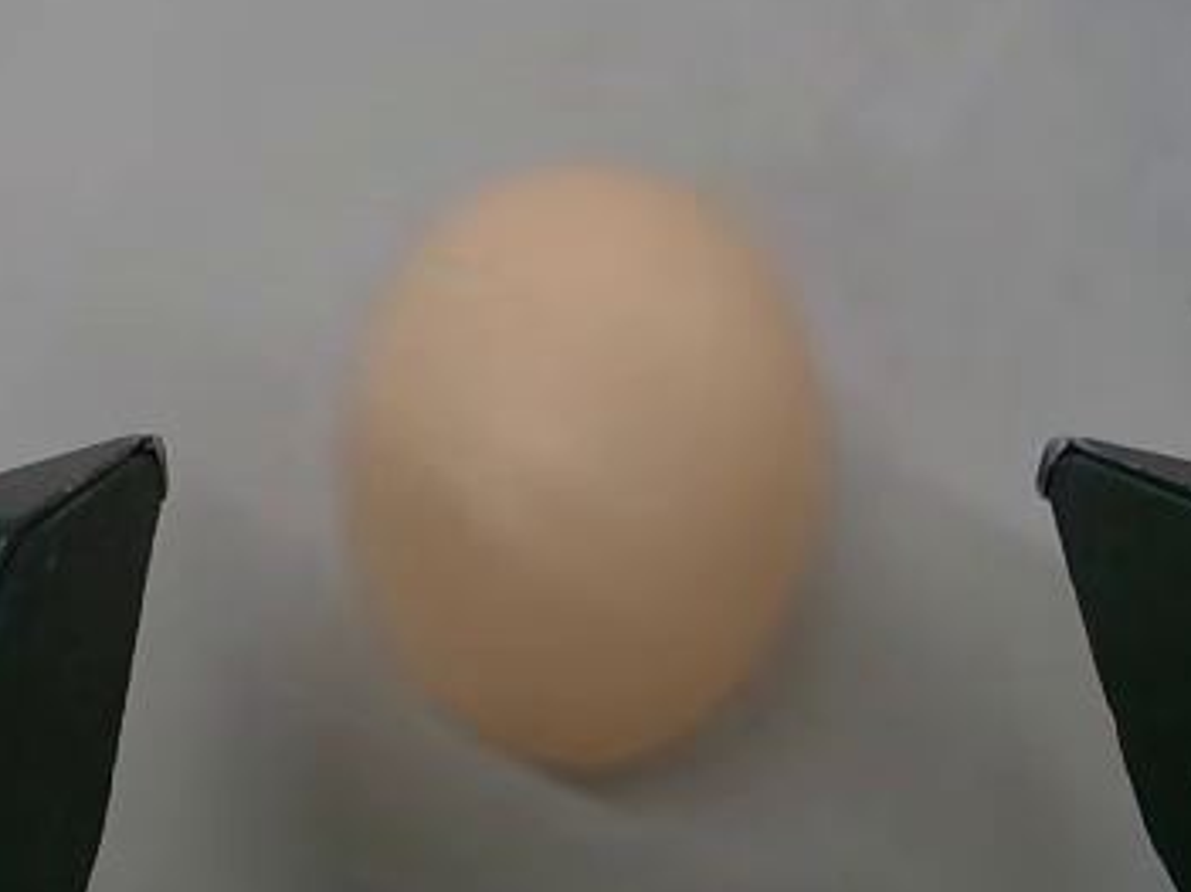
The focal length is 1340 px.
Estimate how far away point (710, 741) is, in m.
0.111
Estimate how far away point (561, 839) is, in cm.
10.9
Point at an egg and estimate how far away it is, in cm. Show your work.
Pixel: (581, 466)
Opposite edges: (351, 414), (823, 524)
Size in pixels = sqrt((823 - 351)^2 + (524 - 414)^2) = 485 px
Actual size ≈ 4.2 cm
Distance = focal length * actual size / size in pixels = 1340 * 4.2 / 485 = 11.6 cm
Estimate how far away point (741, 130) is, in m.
0.143
